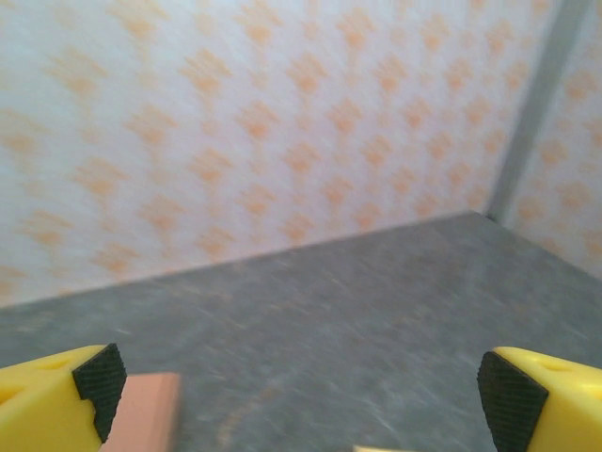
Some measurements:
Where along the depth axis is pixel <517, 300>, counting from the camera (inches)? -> 22.0 inches
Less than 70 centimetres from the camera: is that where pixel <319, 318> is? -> yes
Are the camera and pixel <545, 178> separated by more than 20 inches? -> yes
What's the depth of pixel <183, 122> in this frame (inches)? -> 19.0 inches
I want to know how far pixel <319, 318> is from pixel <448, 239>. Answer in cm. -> 34.8 centimetres
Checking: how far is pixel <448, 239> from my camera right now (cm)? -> 70.8 centimetres
